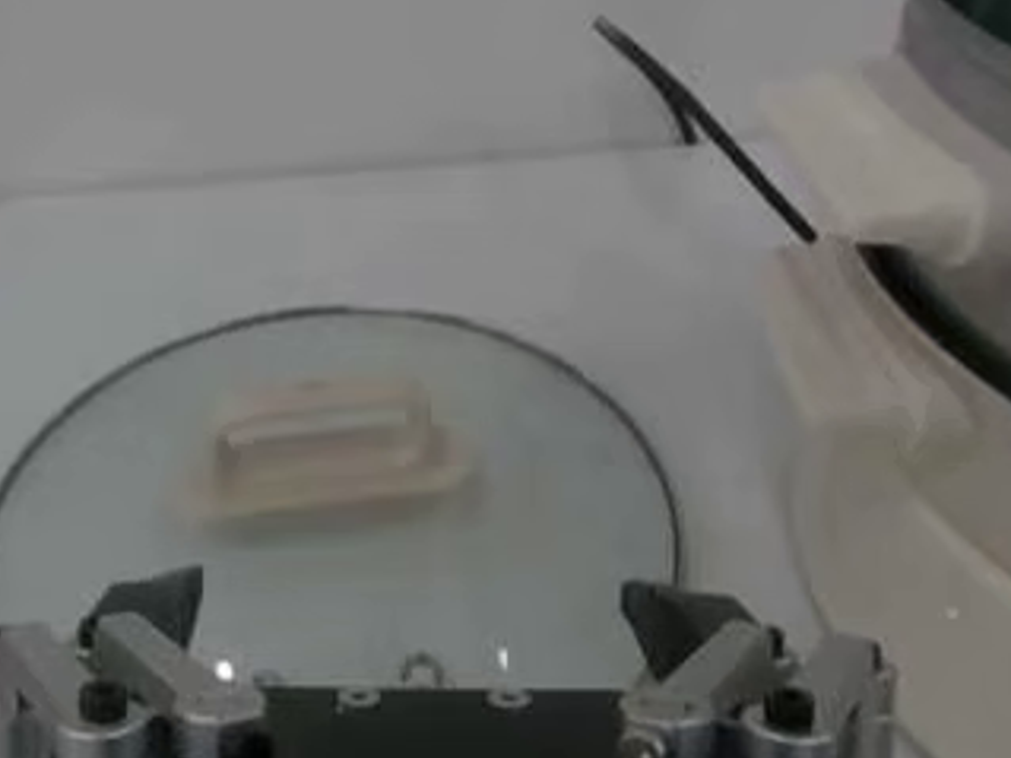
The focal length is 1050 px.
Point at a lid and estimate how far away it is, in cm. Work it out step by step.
Position in the image: (324, 486)
Edges: (0, 489), (675, 503)
Span in pixels = √((675 - 0)² + (503 - 489)²) = 675 px
Real span ≈ 28.1 cm
Distance = focal length × real span / span in pixels = 1050 × 28.1 / 675 = 43.7 cm
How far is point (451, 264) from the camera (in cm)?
56.5
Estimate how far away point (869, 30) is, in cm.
63.5
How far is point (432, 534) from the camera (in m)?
0.41
